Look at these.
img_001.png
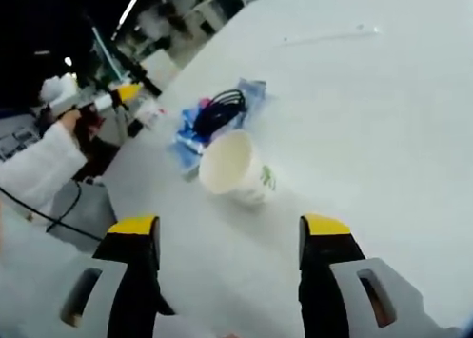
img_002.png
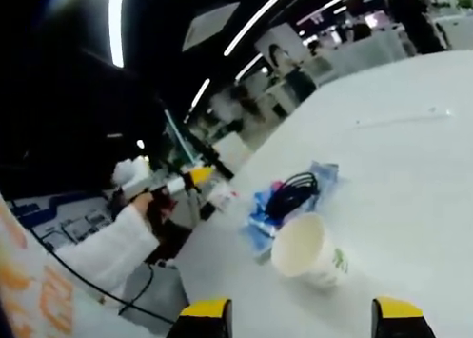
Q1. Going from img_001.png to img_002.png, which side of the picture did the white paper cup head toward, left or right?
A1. Right.

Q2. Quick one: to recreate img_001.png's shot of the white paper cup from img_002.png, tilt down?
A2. Yes.

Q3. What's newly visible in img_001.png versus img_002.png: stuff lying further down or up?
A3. Down.

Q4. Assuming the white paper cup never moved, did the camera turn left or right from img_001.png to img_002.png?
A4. Left.

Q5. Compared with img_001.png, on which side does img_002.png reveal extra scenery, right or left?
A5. Left.

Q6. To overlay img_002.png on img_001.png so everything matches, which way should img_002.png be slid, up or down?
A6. Up.

